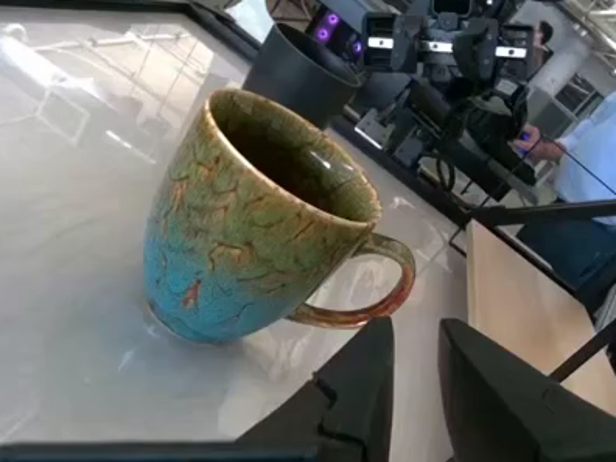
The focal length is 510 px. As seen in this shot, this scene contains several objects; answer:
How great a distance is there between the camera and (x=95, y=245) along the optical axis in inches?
11.61

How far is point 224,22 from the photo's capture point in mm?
739

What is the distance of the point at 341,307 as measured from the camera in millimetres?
369

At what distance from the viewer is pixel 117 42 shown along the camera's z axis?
1.572 feet

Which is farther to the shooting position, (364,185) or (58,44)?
(58,44)

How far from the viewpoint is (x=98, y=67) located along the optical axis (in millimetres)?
430

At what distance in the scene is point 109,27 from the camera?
19.53 inches

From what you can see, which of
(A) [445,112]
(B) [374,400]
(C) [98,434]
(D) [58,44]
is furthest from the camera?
(A) [445,112]

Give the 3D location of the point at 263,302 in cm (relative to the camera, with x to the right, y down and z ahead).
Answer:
(-2.1, 3.5, 24.6)

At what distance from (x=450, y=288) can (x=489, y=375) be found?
42.8 cm

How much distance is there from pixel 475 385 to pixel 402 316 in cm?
33.4

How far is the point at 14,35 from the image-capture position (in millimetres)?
403

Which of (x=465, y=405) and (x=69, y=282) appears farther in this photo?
(x=69, y=282)

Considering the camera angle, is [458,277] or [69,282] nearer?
[69,282]

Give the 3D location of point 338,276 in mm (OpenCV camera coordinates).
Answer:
(25, 36, 394)

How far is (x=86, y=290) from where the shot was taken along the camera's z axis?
0.890ft

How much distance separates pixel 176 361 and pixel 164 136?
0.664 feet

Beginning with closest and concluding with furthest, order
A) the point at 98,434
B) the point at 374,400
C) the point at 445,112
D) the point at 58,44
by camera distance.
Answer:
the point at 374,400 < the point at 98,434 < the point at 58,44 < the point at 445,112

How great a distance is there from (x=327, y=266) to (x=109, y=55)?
0.324 metres

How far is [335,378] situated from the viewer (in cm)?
7.5

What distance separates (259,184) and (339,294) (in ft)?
0.585

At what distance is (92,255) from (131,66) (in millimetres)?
236

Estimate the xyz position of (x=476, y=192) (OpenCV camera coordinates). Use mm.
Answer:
(269, -62, 779)
